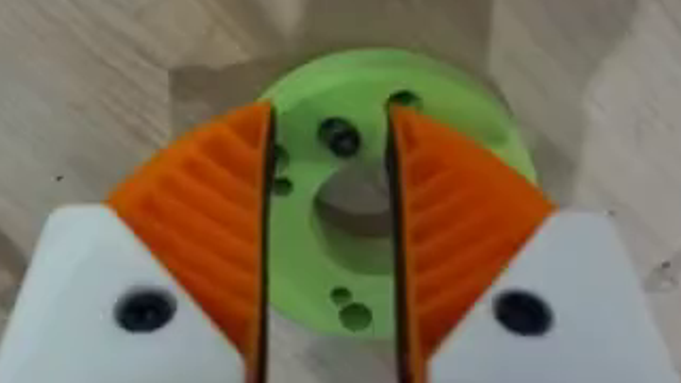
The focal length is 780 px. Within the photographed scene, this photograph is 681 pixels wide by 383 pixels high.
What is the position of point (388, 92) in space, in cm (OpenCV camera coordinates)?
(1.2, -2.6, 20.2)

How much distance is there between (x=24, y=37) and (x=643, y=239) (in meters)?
0.19

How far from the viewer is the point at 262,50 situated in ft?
0.70

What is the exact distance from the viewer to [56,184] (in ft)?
0.77

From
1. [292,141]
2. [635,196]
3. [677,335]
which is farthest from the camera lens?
[677,335]

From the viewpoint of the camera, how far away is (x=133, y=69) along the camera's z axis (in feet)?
0.71

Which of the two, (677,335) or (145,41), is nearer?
(145,41)

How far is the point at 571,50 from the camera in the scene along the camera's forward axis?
0.694 feet

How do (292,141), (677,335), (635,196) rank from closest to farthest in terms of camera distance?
(292,141) < (635,196) < (677,335)

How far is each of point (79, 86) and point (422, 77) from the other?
3.84 inches

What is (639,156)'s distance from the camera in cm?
22.8

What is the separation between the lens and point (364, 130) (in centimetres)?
20.4

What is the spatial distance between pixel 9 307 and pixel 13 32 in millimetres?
98

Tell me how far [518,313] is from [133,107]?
132mm

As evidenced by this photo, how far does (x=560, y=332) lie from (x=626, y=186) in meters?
0.12

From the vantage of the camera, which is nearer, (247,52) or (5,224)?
(247,52)

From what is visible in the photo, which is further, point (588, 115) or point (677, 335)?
point (677, 335)

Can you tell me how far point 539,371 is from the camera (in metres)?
0.12

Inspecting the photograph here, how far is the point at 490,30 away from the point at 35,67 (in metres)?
0.13

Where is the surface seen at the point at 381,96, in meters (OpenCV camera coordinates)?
(0.011, -0.025, 0.202)

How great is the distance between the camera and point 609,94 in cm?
21.8

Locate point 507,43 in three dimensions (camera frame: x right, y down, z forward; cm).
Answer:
(4.5, -4.0, 21.1)

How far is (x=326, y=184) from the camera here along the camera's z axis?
0.23 meters
